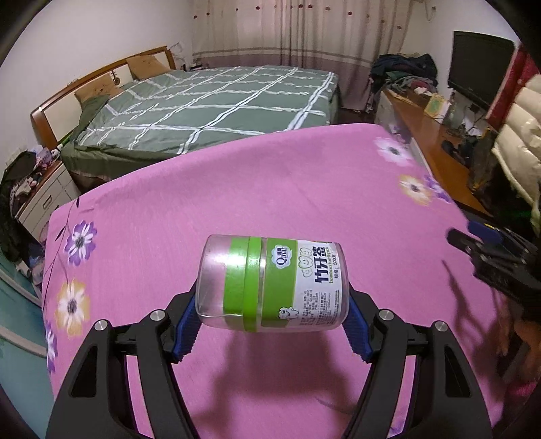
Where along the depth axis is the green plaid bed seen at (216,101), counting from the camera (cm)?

about 97.4 cm

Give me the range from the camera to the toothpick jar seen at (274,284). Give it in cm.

about 8.6 cm

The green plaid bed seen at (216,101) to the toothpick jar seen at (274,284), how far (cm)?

about 115.7 cm

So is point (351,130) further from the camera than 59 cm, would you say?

nope

